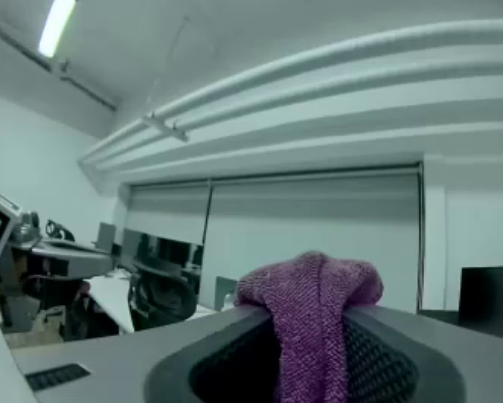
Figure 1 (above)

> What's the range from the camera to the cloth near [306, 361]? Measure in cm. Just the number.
8
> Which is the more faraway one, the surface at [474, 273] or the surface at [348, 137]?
surface at [348, 137]
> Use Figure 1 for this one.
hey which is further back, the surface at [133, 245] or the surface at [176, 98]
surface at [176, 98]
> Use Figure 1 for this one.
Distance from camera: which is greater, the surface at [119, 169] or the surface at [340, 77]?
surface at [119, 169]
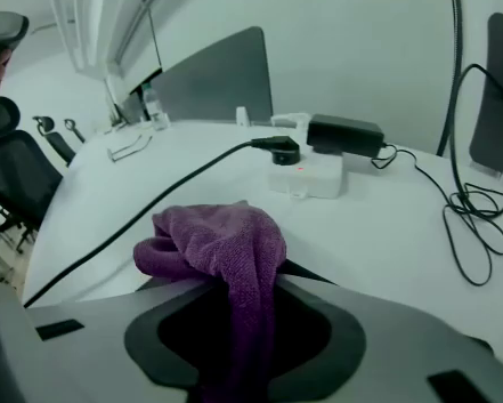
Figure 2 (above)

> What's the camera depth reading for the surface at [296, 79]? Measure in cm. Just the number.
55
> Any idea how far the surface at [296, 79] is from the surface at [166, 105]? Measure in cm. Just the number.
66
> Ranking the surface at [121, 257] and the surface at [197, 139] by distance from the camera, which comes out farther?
surface at [197, 139]
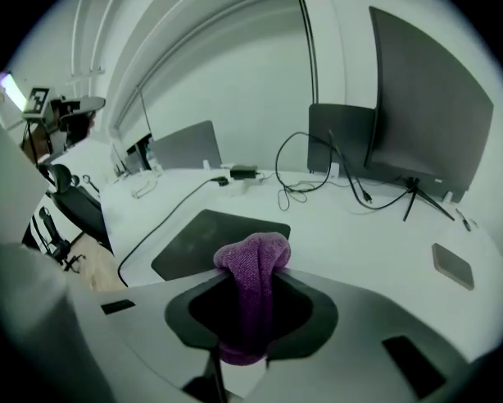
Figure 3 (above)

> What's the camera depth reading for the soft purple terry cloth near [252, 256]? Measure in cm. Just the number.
9
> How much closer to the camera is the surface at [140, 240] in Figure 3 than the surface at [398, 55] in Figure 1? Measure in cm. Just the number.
69
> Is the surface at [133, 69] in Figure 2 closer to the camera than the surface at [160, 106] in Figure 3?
no
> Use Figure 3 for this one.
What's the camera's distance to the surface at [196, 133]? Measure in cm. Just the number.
59
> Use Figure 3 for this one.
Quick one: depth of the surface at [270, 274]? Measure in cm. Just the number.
9
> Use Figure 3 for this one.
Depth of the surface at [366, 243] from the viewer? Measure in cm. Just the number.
19
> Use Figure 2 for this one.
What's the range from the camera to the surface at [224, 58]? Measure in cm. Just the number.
39
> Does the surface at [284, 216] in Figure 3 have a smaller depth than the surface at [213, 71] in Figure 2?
yes
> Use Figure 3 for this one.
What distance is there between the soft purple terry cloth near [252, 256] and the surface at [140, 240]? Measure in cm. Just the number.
40
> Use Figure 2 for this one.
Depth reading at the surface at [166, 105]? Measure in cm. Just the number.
77
